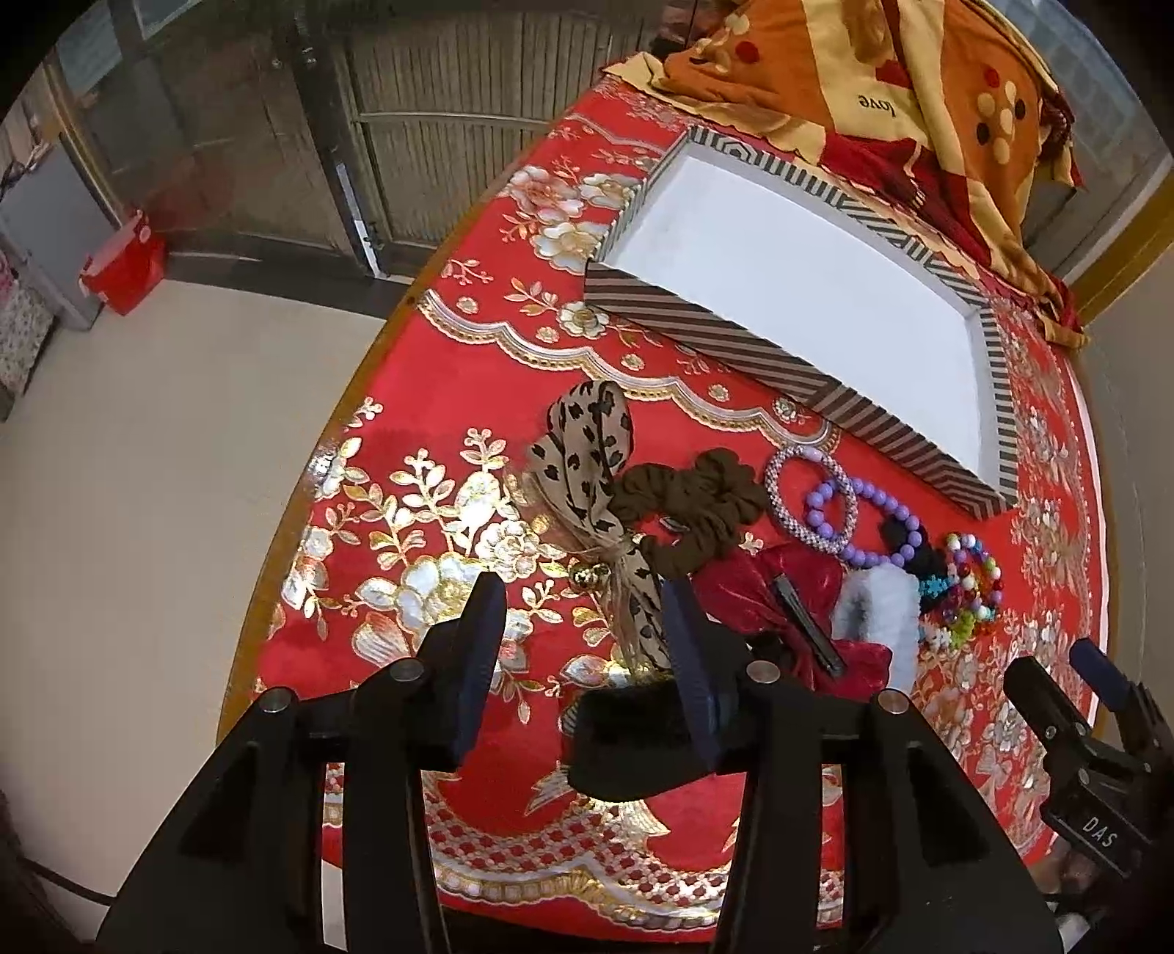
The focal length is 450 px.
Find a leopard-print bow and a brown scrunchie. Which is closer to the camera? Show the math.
Leopard-print bow: pixel (580, 455), depth ≈ 18.4 cm
Brown scrunchie: pixel (715, 498), depth ≈ 21.1 cm
Compare the depths: 18.4 < 21.1
Closer: leopard-print bow
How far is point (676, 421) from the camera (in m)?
0.236
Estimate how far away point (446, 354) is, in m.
0.231
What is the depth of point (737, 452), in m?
0.233
